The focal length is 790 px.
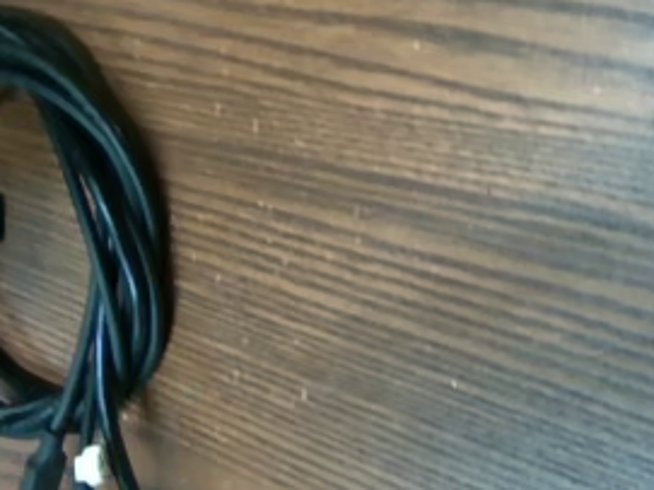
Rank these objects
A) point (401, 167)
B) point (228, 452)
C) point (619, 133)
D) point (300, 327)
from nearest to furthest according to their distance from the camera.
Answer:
point (619, 133), point (401, 167), point (300, 327), point (228, 452)

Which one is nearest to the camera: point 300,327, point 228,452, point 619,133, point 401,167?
point 619,133

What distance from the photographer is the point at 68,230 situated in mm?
243

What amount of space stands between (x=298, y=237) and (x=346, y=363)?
3.3cm

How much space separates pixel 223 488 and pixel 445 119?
12.3cm

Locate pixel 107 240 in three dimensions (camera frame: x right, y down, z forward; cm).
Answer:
(-6.0, -0.2, 22.0)

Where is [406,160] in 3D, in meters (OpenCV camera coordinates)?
(0.018, -0.019, 0.177)

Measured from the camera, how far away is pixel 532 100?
0.522 feet

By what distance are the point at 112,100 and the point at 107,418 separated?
3.51 inches

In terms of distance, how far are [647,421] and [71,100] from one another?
0.167 metres

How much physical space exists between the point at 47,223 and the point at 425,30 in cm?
14.0

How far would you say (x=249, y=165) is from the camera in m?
0.201

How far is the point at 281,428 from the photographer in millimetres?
209

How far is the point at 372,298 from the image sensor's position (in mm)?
188

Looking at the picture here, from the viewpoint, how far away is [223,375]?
0.713 ft

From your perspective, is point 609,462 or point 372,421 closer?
point 609,462

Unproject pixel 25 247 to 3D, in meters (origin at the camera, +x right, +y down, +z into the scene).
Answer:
(-0.096, 0.001, 0.255)

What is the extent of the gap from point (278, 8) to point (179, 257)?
0.242 ft

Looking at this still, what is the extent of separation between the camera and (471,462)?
0.180 meters

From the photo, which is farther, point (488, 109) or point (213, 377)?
point (213, 377)

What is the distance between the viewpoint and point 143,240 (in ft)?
0.711

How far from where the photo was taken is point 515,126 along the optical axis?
162mm

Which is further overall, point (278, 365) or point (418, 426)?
point (278, 365)
